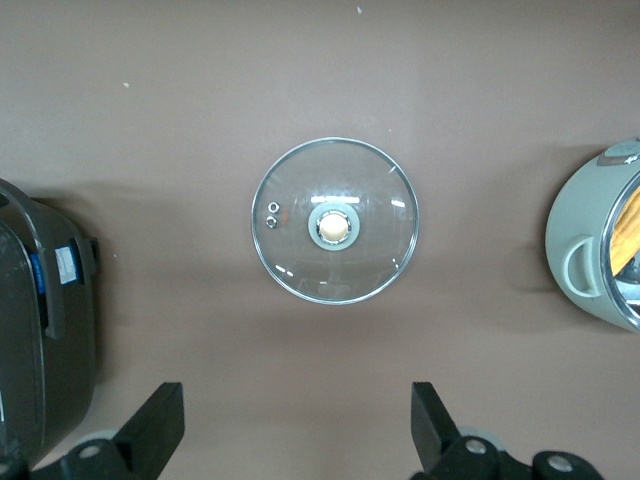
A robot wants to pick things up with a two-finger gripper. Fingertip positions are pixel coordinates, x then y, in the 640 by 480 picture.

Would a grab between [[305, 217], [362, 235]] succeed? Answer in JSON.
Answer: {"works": true}

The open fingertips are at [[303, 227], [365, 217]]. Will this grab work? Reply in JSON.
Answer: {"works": true}

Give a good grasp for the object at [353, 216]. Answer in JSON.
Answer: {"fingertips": [[303, 230], [366, 221]]}

